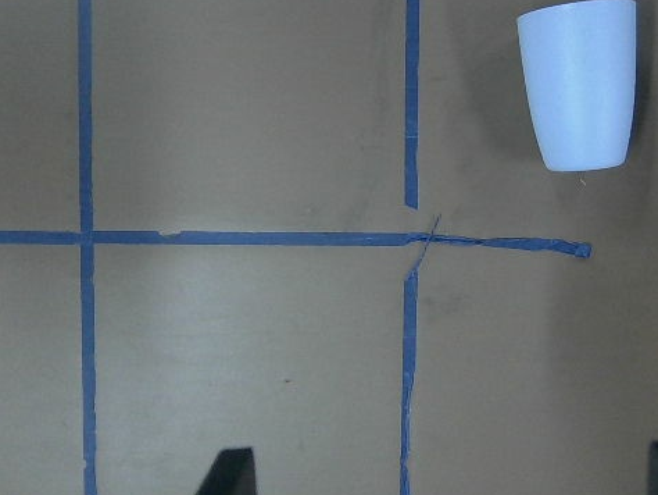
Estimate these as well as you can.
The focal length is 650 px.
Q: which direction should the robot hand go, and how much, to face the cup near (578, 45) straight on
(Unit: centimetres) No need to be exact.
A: Right: 10cm, up: 15cm.
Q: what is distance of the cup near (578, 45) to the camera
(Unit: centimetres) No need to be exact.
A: 41cm.
